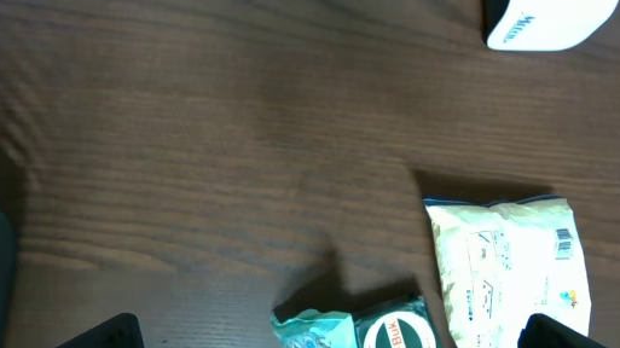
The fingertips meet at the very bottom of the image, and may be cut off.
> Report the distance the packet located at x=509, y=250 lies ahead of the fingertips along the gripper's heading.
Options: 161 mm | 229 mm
161 mm
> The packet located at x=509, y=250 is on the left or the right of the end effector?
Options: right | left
right
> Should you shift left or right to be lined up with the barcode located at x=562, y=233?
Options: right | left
right
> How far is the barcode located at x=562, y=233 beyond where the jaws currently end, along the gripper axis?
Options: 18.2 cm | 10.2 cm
18.2 cm
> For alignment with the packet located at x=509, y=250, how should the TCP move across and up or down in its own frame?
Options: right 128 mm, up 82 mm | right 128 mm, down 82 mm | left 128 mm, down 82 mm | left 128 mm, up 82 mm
right 128 mm, down 82 mm
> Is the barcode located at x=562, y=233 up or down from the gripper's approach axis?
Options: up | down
down
